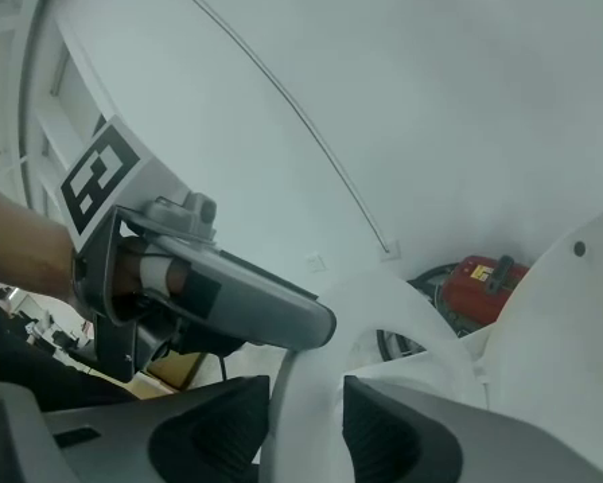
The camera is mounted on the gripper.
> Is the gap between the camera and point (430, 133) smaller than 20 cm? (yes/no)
No
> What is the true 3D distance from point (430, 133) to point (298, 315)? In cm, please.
About 69.7 cm
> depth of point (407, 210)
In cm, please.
About 68.3 cm
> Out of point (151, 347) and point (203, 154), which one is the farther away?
Point (203, 154)
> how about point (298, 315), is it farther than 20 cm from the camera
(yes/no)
No
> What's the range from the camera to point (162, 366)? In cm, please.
About 103.0 cm
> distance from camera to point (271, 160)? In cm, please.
About 73.2 cm
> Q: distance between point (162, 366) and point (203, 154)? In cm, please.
About 129.8 cm
